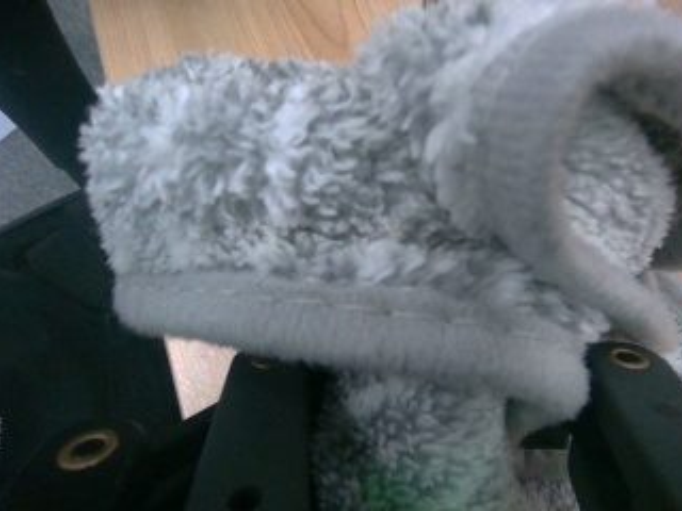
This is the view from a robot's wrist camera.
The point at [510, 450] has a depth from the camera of 6.5 cm.
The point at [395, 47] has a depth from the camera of 6.5 cm.
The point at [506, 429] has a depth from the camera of 6.4 cm.
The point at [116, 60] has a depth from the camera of 20.9 cm.
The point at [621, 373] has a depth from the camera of 6.6 cm.
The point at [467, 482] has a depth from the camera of 6.2 cm.
